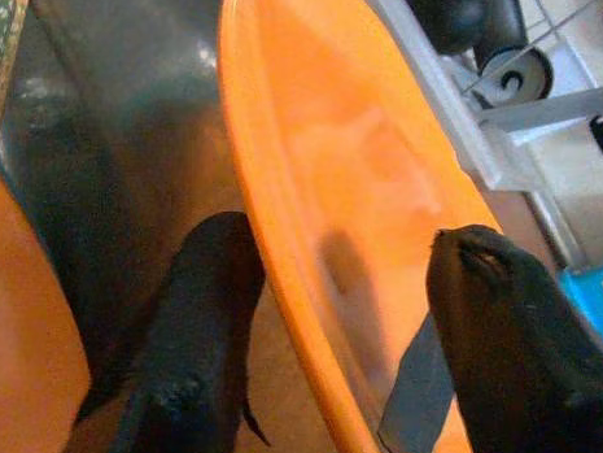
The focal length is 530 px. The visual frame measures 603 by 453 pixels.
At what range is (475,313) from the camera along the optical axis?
82mm

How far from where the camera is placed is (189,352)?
6.3 centimetres

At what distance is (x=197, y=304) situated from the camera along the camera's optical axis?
7.0cm

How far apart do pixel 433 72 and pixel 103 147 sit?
0.198 metres

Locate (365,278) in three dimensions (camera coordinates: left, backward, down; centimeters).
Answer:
(-1.8, -14.9, 1.5)

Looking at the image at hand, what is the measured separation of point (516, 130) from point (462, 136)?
0.929 feet

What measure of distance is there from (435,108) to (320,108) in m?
0.159

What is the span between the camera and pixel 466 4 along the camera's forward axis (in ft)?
0.998

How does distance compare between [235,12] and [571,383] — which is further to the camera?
[235,12]

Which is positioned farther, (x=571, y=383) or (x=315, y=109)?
(x=315, y=109)

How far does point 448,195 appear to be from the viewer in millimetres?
214

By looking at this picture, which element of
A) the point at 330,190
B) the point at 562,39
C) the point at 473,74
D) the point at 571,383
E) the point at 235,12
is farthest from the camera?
the point at 562,39

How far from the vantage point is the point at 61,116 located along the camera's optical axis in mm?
213

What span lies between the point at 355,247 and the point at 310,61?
0.063 m

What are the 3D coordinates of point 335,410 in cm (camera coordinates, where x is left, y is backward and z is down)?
(-0.4, -7.0, 2.4)

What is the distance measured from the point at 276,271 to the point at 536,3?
2.520 ft

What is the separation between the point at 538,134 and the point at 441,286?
532 millimetres

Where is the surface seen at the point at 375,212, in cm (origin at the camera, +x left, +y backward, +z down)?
(-2.5, -17.9, -0.5)

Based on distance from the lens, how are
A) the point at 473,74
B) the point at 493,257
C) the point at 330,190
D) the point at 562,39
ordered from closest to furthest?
the point at 493,257 → the point at 330,190 → the point at 473,74 → the point at 562,39

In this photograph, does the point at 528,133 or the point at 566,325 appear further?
the point at 528,133

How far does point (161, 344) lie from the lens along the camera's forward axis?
2.51 inches

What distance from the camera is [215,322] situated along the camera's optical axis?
0.226ft

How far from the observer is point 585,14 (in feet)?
2.224
